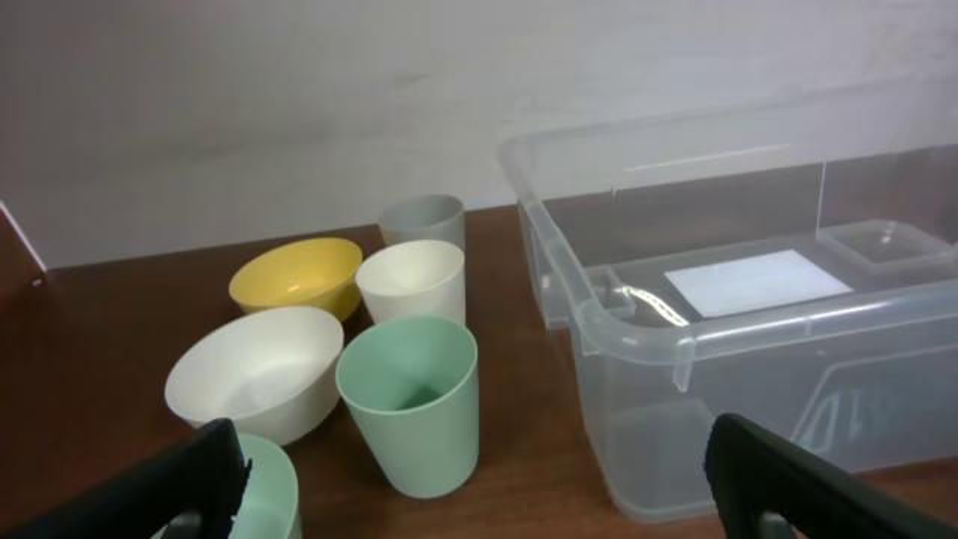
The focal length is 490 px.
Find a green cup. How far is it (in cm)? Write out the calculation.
Location: (407, 376)
Edges: (405, 318), (410, 496)
Span in pixels = sqrt((410 - 405)^2 + (496 - 318)^2) = 178 px
True span: about 9.8 cm
Depth = focal length * true span / span in pixels = 490 * 9.8 / 178 = 27.0 cm
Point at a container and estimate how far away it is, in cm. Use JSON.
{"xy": [740, 231], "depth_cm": 45.2}
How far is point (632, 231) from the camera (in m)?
0.442
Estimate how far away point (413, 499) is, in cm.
27.0
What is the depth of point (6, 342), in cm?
48.2
